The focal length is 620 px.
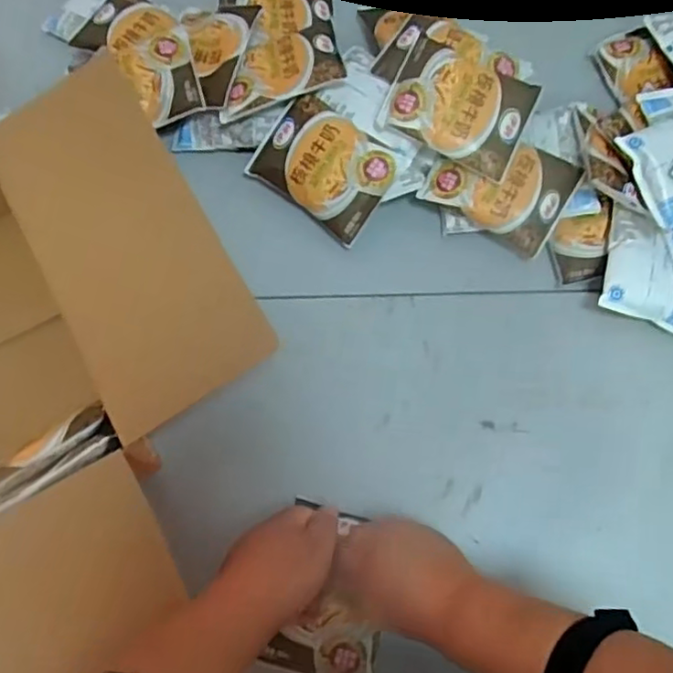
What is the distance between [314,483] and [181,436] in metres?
0.128

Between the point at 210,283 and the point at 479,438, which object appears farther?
the point at 479,438

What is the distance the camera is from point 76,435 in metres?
0.466

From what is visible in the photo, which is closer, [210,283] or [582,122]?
[210,283]

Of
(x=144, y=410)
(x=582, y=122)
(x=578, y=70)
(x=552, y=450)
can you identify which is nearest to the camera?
(x=144, y=410)

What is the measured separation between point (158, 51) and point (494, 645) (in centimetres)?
60.1

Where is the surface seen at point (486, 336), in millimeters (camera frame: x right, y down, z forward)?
(143, 0, 598)

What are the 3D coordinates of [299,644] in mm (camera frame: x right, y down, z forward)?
(-29, 238, 484)

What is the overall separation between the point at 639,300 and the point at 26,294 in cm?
59.6

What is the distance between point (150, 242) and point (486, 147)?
1.055ft

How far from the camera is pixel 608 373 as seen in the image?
23.21 inches

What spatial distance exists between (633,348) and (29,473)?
1.752 ft

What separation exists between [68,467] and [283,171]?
0.334 m

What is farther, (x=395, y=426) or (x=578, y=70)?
(x=578, y=70)

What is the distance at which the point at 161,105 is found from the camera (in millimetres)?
622

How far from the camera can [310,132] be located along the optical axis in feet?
1.986

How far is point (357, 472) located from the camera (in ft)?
1.882

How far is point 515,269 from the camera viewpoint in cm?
61.6

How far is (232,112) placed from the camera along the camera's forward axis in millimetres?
617

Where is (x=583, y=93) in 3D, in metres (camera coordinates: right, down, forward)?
(0.279, -0.273, 0.704)

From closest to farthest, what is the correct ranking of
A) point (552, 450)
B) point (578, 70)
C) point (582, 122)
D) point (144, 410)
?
point (144, 410)
point (552, 450)
point (582, 122)
point (578, 70)

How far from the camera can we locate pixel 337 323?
60.9 cm

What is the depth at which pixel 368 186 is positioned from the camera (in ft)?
1.956
